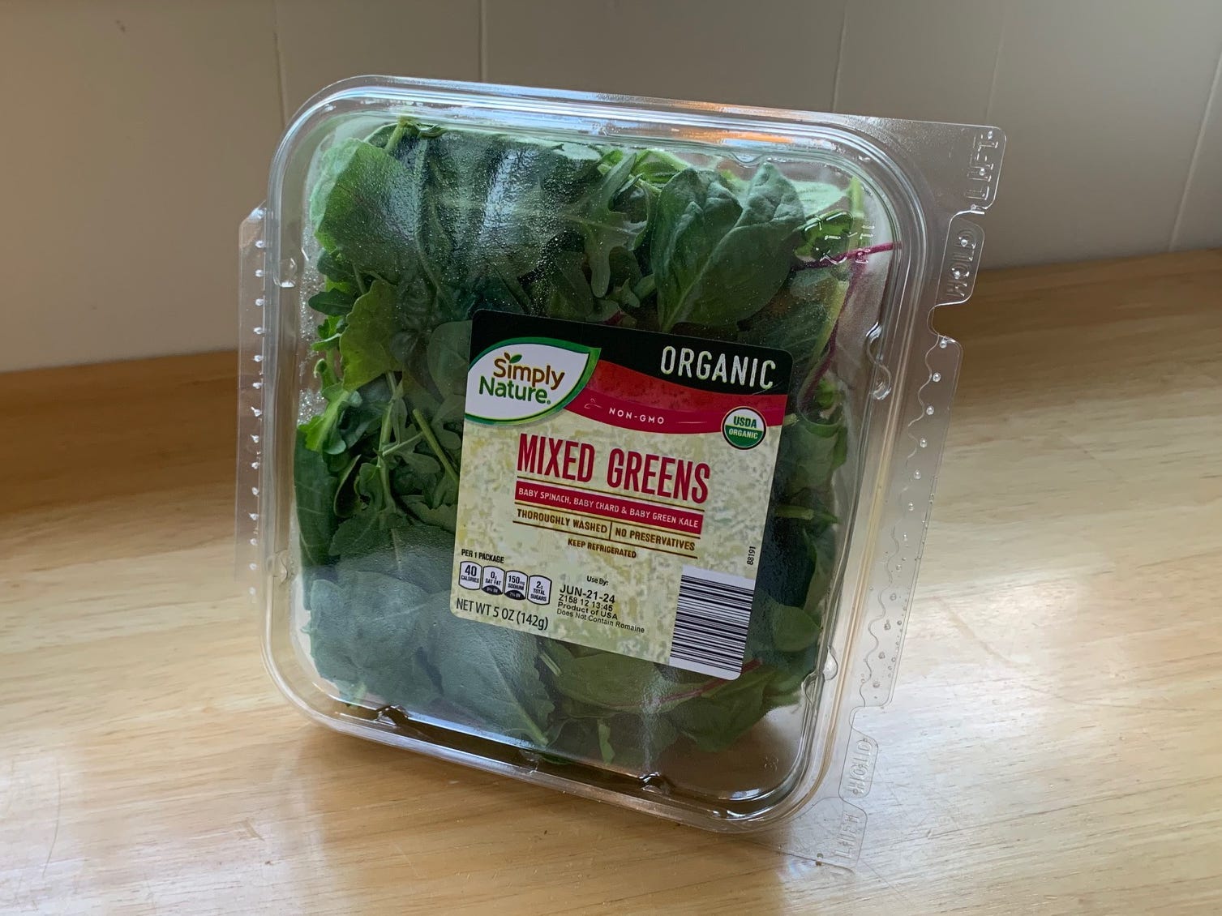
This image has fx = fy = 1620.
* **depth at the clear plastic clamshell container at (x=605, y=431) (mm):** 431
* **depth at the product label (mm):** 434
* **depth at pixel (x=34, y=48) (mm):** 610
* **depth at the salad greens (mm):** 447
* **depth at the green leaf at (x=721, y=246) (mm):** 417
